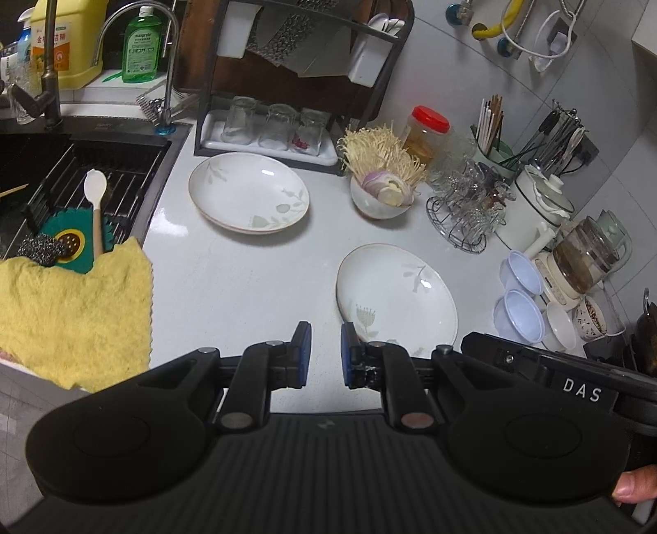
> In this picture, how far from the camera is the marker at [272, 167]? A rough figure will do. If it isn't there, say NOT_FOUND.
NOT_FOUND
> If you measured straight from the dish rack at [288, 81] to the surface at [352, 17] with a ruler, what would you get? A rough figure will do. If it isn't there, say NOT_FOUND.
178 mm
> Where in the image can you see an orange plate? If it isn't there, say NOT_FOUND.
NOT_FOUND
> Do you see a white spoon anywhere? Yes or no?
yes
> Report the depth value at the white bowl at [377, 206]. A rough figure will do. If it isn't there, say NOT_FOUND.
487 mm
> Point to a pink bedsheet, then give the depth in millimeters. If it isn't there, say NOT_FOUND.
NOT_FOUND
